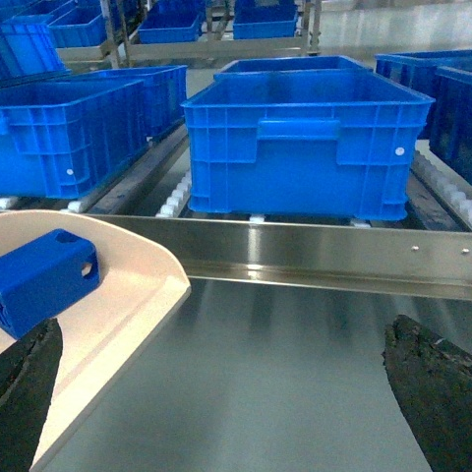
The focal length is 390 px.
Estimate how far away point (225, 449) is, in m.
0.667
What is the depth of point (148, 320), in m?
0.289
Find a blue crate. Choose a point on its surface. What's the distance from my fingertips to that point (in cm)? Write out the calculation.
Where the fingertips would meet: pixel (216, 332), depth ≈ 10.1 cm
Blue crate: pixel (307, 142), depth ≈ 52.4 cm
Ahead = object depth − fingertip depth = 52.4 − 10.1 = 42.3 cm
Right of the fingertips ≈ 15.9 cm
Down from the fingertips ≈ -15.9 cm
Total distance = √(ahead² + right² + down²) = √(42.3² + 15.9² + (-15.9)²) = 47.9 cm
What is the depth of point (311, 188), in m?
0.555
